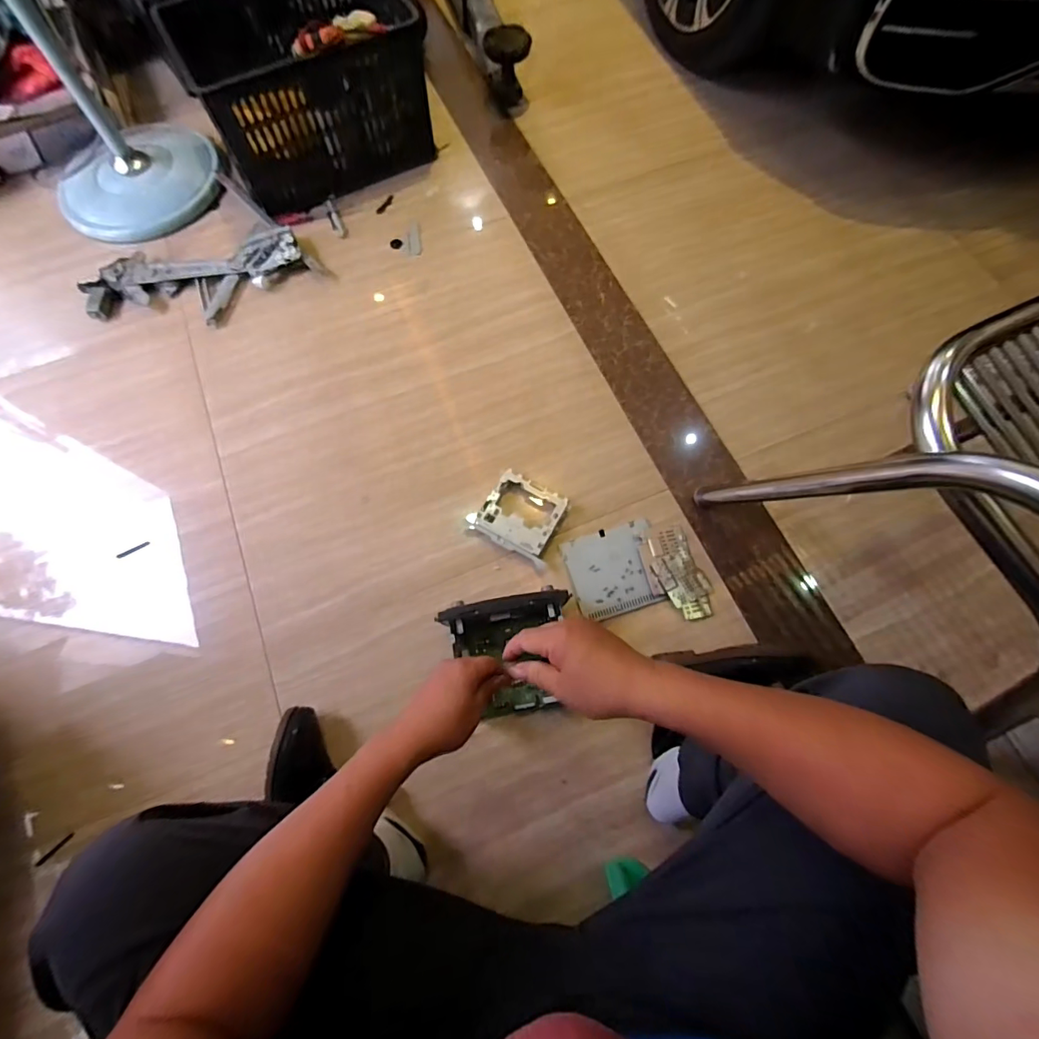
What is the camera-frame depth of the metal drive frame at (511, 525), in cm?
92.2
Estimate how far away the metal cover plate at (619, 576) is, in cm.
89.8
